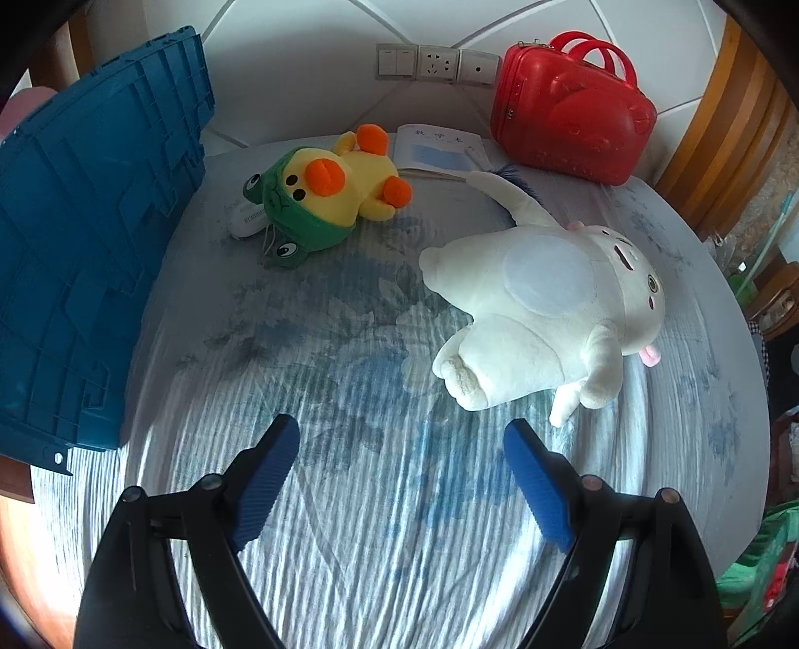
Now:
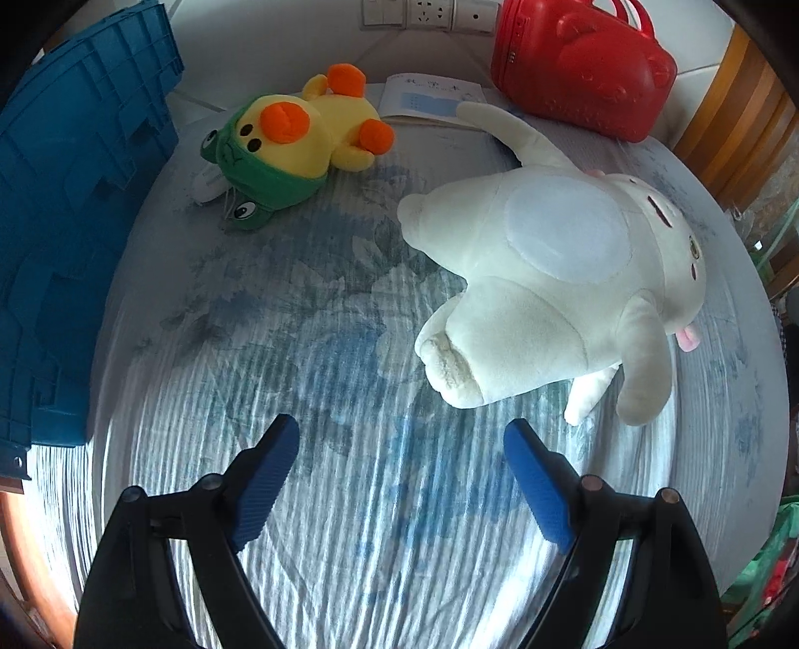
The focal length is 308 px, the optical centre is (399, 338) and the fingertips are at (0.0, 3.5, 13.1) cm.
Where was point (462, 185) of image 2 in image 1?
[469, 241]
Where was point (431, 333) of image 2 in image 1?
[447, 355]
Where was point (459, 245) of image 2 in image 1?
[468, 289]
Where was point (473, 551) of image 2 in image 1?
[481, 530]
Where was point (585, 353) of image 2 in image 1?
[562, 368]
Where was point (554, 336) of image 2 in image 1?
[538, 356]
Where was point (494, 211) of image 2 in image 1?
[495, 263]
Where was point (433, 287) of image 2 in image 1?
[444, 321]
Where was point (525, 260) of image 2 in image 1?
[517, 301]
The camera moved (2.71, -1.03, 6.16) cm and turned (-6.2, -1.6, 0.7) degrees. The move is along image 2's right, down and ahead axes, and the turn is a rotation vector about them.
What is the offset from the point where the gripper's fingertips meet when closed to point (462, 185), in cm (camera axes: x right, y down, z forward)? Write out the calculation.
In image 1: (469, 241)
Lens distortion: too large to triangulate
Estimated depth ≈ 19.4 cm
Right of the camera ≈ 4.4 cm
Down from the camera ≈ -10.7 cm
Offset = (right, down, depth) − fingertips = (4.4, -10.7, 19.4) − (0.0, 3.5, 13.1) = (4.4, -14.2, 6.3) cm
Between the fingers? no
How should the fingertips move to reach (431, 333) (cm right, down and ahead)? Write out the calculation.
In image 1: (447, 355)
Lens distortion: small
Without the rotation = (447, 355) rotated by (6.2, 1.6, -0.7) degrees = (456, 321)
Disparity in x = 456 − 431 = 25 px
Pixels from centre = 456 − 399 = 57 px
Depth = (focal length × move right − pixels from centre × move ahead) / disparity = (308 × 2.71 − 57 × 6.16) / 25 = (834.68 − 351.12) / 25 = 483.56 / 25 = 19.3 cm
Right of the camera = (x − centre x) × depth / focal length = (431 − 399) × 19.3 / 308 = 2.0 cm
Down from the camera = (y − centre y) × depth / focal length = (333 − 338) × 19.3 / 308 = -0.3 cm
Offset = (right, down, depth) − fingertips = (2.0, -0.3, 19.3) − (0.0, 3.5, 13.1) = (2.0, -3.8, 6.2) cm
Between the fingers? no
